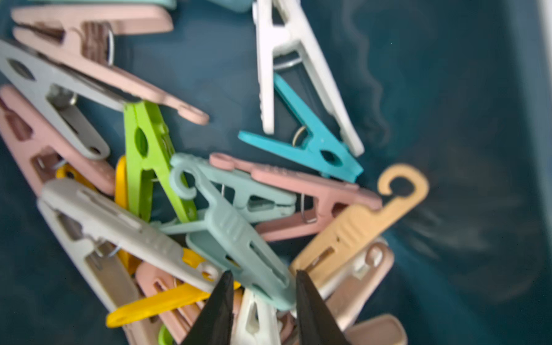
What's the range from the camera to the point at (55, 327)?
around 79 mm

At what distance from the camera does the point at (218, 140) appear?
around 92 mm

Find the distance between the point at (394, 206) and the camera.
around 74 mm

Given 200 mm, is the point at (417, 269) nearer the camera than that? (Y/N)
Y

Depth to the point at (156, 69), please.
around 83 mm

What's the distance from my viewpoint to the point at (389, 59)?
around 67 mm

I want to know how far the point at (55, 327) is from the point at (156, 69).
around 106 mm

